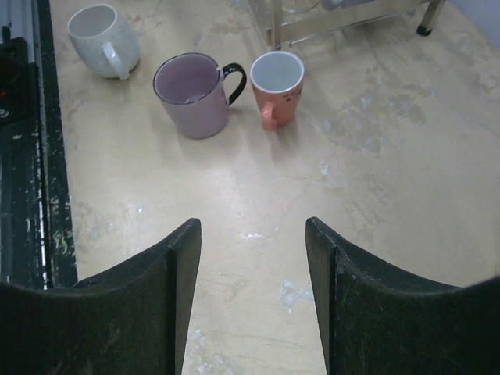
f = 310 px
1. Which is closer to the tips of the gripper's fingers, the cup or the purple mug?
The purple mug
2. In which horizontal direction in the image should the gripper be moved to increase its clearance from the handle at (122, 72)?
Right
